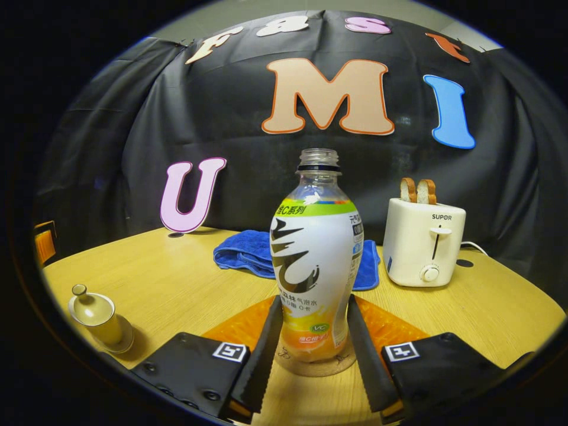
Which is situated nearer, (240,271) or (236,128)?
(240,271)

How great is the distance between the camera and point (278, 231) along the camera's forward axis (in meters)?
0.111

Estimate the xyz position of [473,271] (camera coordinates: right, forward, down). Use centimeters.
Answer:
(44.4, 26.1, 16.1)

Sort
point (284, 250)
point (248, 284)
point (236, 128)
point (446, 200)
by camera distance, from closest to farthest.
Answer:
point (284, 250)
point (248, 284)
point (446, 200)
point (236, 128)

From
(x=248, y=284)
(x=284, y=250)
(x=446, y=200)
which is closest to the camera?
(x=284, y=250)

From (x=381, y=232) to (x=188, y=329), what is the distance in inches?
21.67

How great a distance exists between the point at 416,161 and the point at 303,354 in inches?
22.43

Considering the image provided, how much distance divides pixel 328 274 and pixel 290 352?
0.110m

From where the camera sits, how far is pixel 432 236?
0.771 feet

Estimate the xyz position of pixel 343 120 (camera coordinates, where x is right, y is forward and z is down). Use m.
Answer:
(0.162, 0.482, -0.311)

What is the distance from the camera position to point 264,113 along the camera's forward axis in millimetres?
528

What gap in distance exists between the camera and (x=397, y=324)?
3.26 inches

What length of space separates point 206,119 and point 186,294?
60.7 centimetres

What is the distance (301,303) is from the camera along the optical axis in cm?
11.0

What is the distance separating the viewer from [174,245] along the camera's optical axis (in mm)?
523

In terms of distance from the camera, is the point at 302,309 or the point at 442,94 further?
the point at 442,94

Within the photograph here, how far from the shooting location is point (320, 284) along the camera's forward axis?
10.3 cm

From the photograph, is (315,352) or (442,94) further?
(442,94)

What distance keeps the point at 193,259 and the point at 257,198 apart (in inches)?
11.41

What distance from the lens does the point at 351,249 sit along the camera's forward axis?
105 millimetres

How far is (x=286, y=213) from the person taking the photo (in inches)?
4.35

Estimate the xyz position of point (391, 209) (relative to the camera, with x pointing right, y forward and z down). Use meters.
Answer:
(0.232, 0.365, -0.009)

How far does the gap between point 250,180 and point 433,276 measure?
0.559 m
